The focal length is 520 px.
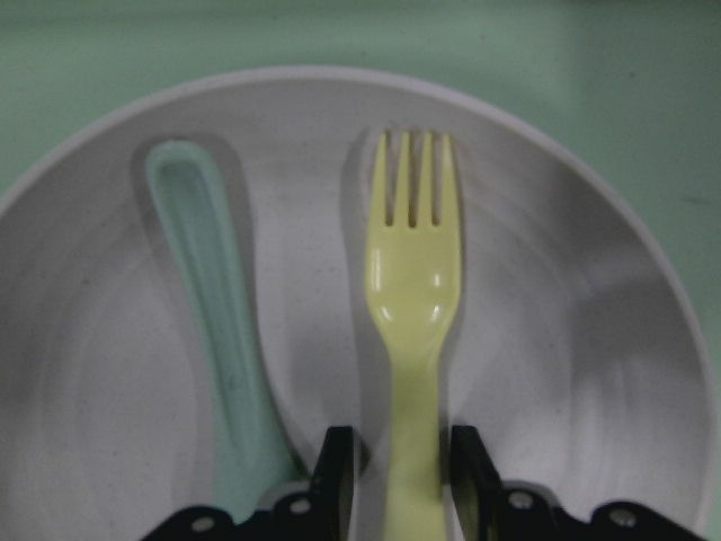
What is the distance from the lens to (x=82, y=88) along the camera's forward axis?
13.4 centimetres

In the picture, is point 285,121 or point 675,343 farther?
point 675,343

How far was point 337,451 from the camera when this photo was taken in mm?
140

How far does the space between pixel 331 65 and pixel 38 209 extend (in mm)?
80

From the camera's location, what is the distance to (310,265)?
0.465 ft

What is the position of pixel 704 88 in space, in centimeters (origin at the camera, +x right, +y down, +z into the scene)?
(8.9, -4.7, 13.6)

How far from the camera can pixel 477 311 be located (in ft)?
0.474

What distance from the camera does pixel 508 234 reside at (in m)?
0.139

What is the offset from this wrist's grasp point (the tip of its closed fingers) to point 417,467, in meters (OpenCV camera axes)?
(0.003, -0.004, -0.015)

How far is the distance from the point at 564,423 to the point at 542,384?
0.043 feet

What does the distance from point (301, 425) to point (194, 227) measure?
64 millimetres

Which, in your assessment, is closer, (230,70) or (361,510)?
(230,70)

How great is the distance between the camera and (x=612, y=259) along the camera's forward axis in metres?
0.138

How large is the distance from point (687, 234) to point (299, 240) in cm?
10.7

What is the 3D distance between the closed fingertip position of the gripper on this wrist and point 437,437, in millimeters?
20

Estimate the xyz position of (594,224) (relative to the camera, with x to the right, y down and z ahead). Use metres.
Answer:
(0.060, -0.011, 0.137)

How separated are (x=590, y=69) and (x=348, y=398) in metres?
0.110

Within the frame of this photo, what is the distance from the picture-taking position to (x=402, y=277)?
13.7 cm

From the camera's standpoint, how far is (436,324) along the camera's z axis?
139mm

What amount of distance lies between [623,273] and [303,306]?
87mm

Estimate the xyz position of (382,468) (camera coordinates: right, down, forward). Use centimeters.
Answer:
(0.4, 5.9, 15.1)

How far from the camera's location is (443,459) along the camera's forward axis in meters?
0.151

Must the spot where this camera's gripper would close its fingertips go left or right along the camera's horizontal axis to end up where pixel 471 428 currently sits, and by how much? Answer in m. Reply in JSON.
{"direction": "right", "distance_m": 0.019}
